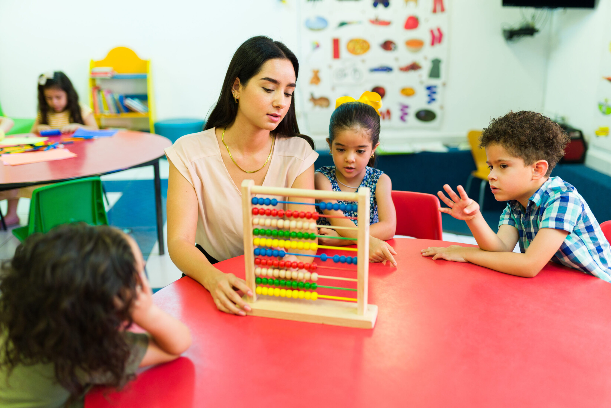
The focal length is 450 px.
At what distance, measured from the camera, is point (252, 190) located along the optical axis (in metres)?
1.14

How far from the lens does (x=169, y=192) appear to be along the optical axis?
5.35ft

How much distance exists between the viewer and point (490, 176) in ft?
5.01

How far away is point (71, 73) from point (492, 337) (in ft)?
21.6

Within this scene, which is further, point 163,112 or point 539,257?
point 163,112

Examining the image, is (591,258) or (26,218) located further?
(26,218)

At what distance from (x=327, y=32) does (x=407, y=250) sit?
411 cm

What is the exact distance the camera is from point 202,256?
1.40 metres

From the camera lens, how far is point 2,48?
19.8 ft

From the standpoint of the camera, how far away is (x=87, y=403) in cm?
89

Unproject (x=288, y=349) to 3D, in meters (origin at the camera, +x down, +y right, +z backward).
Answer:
(0.34, -0.04, -1.04)

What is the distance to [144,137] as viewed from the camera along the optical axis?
3654 mm

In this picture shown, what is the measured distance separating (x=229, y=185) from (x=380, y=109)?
152 inches

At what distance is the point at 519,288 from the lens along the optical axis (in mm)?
1322

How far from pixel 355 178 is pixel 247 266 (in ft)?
3.33

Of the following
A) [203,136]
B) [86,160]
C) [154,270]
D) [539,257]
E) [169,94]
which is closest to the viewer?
[539,257]

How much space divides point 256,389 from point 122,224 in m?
3.67

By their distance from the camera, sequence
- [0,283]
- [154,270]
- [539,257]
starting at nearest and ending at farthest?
[0,283]
[539,257]
[154,270]

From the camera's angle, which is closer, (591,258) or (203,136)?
(591,258)

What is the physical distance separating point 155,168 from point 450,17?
3726 millimetres

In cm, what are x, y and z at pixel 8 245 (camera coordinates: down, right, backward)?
(34, -243, -368)

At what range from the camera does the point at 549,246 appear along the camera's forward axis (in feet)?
4.56

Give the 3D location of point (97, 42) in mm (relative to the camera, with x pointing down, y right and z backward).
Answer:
(-2177, -2813, -6086)
